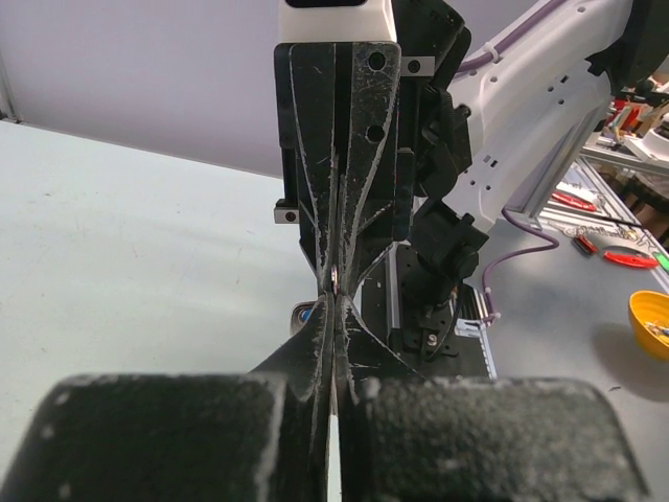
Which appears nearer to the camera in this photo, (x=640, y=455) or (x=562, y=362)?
(x=640, y=455)

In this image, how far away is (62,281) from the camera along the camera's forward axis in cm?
47.1

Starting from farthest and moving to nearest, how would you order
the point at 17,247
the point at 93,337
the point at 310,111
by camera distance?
1. the point at 17,247
2. the point at 93,337
3. the point at 310,111

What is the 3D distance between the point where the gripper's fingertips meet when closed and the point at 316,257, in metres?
0.027

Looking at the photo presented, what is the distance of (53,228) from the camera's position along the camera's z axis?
0.531 metres

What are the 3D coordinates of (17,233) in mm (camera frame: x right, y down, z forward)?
(-407, -26, 512)

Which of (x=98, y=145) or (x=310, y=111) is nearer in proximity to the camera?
(x=310, y=111)

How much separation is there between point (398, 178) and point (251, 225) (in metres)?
0.434

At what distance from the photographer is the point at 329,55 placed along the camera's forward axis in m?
0.185

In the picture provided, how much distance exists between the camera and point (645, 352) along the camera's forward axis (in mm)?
580

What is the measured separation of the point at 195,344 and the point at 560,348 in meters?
0.472

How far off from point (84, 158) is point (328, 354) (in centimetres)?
72.6

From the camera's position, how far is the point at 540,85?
0.363m

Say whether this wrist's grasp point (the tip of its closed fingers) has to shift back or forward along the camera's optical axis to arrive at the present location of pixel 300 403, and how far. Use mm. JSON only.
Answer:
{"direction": "back", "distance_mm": 107}

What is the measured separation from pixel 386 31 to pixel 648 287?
2.475ft

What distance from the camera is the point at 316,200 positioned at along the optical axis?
176 millimetres

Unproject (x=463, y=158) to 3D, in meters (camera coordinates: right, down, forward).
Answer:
(0.105, -0.080, 0.342)

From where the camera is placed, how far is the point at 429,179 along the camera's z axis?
0.325 m

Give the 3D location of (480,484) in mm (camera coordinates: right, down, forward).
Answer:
(10, 17, 29)

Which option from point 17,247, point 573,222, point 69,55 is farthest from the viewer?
point 573,222

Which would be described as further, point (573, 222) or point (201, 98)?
point (573, 222)

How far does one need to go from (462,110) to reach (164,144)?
63.3 cm

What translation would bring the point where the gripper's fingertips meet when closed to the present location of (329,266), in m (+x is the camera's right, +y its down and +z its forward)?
(-0.001, -0.013, 0.014)

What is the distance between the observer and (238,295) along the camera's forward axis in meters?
0.509

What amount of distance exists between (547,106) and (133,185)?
1.893ft

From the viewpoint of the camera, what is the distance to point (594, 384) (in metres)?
0.516

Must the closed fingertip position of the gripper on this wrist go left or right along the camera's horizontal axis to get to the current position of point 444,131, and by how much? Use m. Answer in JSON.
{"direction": "right", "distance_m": 0.085}
